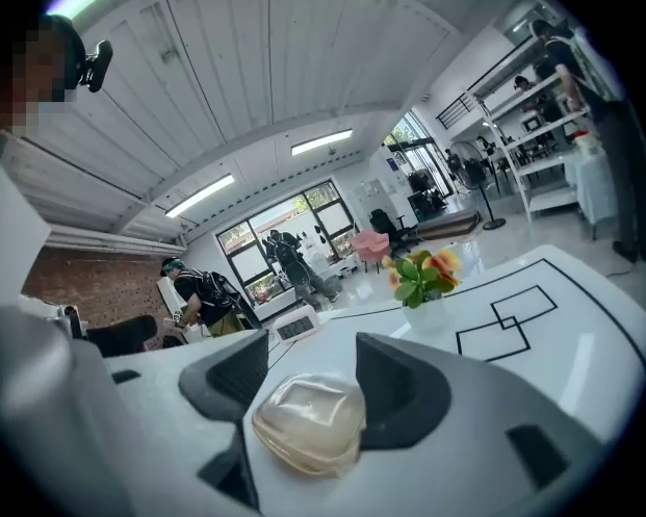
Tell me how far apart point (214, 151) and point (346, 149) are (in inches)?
125.21

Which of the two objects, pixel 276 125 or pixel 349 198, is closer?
pixel 276 125

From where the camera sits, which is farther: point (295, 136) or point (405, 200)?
point (405, 200)

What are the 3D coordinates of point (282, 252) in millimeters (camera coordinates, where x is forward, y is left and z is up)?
(2557, 675, 104)

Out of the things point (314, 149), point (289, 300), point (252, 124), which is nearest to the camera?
point (252, 124)

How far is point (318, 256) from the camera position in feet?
11.526

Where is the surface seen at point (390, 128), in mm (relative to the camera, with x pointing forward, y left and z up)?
(2790, -1548, 2887)

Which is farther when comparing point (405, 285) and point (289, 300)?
point (289, 300)

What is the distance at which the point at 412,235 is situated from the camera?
3645 mm

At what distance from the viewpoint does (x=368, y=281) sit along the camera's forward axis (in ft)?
9.299

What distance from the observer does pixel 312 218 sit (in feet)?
13.332

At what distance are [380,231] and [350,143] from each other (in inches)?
90.87

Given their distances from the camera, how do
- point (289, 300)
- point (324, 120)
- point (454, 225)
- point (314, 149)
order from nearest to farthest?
point (324, 120) < point (454, 225) < point (314, 149) < point (289, 300)

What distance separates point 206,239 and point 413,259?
4.486 meters

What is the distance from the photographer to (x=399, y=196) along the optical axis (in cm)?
401.2

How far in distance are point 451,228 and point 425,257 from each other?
314.1 centimetres

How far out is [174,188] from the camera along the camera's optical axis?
160.0 centimetres

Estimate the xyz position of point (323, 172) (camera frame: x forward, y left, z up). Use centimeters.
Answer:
(392.0, -2.0, 232.5)

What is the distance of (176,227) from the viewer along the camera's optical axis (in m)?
2.658

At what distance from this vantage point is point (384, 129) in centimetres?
291.4

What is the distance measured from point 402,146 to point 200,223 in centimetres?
619.2

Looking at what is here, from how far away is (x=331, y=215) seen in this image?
4138 millimetres

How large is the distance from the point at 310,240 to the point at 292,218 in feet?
2.998
